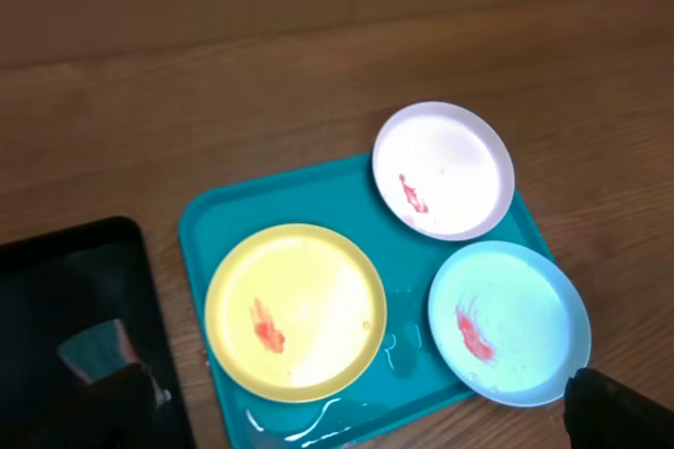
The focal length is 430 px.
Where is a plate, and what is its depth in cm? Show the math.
Location: (297, 294)
Edges: (207, 313), (385, 313)
Apparent size = 385 − 207 = 178 px
Physical size ≈ 18.6 cm
Distance from the camera = focal length × physical size ÷ apparent size = 430 × 18.6 ÷ 178 = 44.9 cm
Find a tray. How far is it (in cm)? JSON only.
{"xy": [285, 435], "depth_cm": 41.2}
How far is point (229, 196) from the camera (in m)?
0.487
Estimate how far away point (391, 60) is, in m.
0.623
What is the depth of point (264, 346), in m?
0.436
